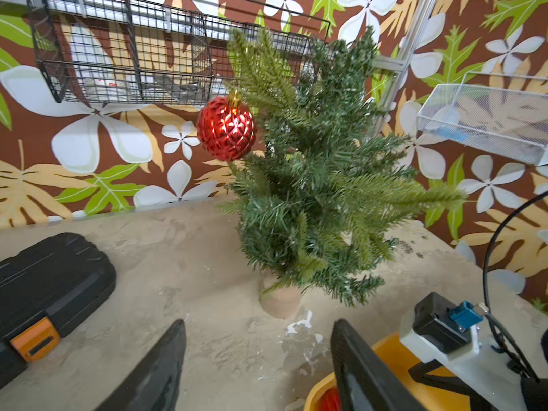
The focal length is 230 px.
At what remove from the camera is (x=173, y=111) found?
20.43 inches

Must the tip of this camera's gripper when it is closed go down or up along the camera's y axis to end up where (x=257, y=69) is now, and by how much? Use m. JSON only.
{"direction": "up", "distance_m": 0.155}

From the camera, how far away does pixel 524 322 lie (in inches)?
21.04

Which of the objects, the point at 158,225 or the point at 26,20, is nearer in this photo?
the point at 26,20

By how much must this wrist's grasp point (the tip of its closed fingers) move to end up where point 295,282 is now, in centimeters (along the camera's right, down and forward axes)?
(2.7, 2.6, 15.0)

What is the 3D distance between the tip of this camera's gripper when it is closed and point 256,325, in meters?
0.34

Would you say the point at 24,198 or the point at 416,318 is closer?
the point at 416,318

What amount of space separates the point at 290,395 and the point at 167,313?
226mm

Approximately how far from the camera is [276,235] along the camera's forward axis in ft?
0.87

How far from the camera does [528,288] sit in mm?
637

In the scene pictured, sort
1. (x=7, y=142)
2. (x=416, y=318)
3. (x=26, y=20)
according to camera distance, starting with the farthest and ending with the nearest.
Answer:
(x=7, y=142)
(x=26, y=20)
(x=416, y=318)

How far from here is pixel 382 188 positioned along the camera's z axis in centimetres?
23.5

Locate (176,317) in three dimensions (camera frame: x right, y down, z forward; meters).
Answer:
(-0.166, 0.177, 0.381)

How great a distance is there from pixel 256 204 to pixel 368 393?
0.598 feet

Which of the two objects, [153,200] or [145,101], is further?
[153,200]

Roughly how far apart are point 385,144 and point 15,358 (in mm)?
511

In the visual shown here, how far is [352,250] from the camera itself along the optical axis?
0.27 metres

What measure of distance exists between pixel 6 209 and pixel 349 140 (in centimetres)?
67.9

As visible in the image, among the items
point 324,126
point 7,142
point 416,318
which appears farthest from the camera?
point 7,142

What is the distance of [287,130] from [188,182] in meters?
0.46

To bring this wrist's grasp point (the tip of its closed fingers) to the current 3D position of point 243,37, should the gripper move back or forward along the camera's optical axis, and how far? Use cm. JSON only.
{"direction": "forward", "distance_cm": 6.0}

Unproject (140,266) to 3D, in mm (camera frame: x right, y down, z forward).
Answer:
(-265, 112, 441)

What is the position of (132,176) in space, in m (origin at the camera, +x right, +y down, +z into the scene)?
(-0.352, -0.067, 0.550)

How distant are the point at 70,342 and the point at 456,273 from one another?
819mm

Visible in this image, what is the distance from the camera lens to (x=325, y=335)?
1.361 feet

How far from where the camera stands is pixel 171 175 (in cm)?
60.2

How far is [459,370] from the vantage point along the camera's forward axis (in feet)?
0.65
